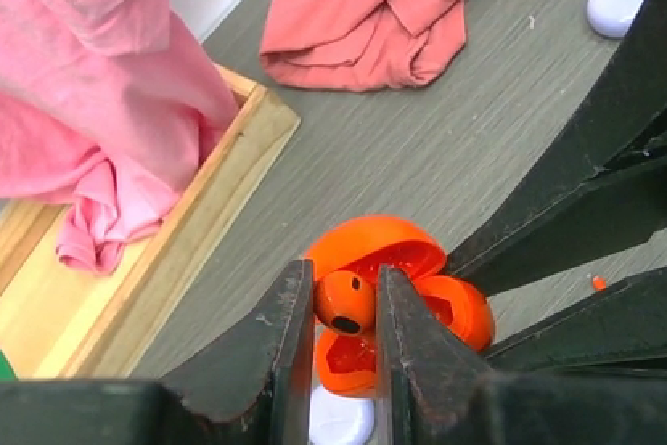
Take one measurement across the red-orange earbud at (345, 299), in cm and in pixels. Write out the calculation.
Real size ≈ 1.4 cm
Endpoints: (345, 270), (345, 333)
Apparent size = 333 − 270 = 63 px
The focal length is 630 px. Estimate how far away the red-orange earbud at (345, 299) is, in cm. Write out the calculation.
Distance from the camera = focal length × real size / apparent size = 630 × 1.4 / 63 = 14.0 cm
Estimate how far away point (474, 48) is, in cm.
49.7
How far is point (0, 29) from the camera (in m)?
0.392
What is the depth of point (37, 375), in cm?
57.9
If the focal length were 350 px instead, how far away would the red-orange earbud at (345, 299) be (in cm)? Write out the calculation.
Distance from the camera = focal length × real size / apparent size = 350 × 1.4 / 63 = 7.8 cm
